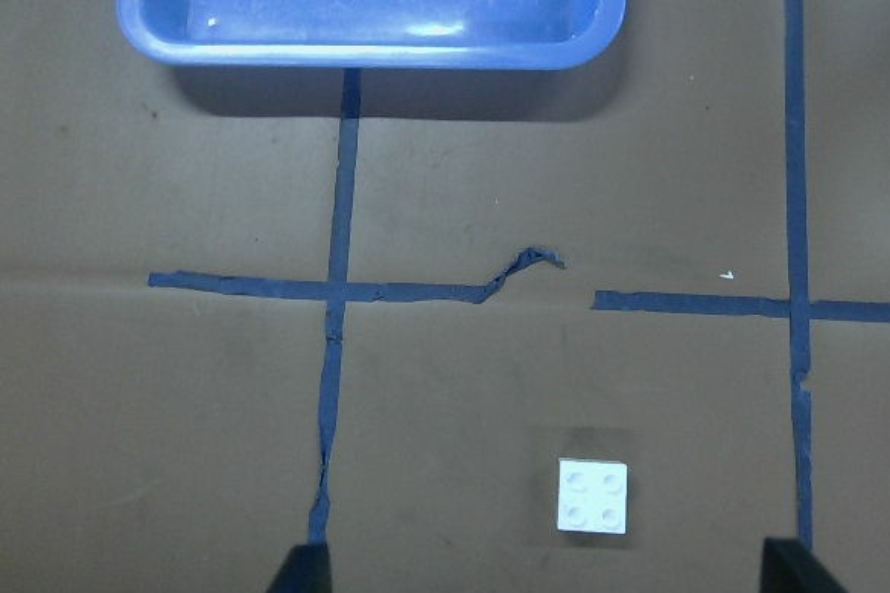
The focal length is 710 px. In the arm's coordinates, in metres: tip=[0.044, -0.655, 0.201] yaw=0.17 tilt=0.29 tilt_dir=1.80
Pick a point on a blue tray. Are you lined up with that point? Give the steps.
Blue tray: at (431, 3)
Spot straight below the gripper: (524, 488)
Offset right in the picture ≈ -0.044 m
Offset up in the picture ≈ 0.263 m
Picture right, in the arm's axes = (cos(yaw), sin(yaw)) = (cos(0.17), sin(0.17)) = (0.986, 0.169)
Picture up, in the arm's axes = (-sin(yaw), cos(yaw)) = (-0.169, 0.986)
Move = offset right × picture right + offset up × picture up = -0.044 × (0.986, 0.169) + 0.263 × (-0.169, 0.986) = (-0.088, 0.252) m
Goal = tip + move = (0.044, -0.655) + (-0.088, 0.252) = (-0.044, -0.403) m
Length of the move = √((-0.088)² + 0.252²) = 0.267 m
Lined up (within 0.02 m)? 0.267 ≥ 0.02, so no
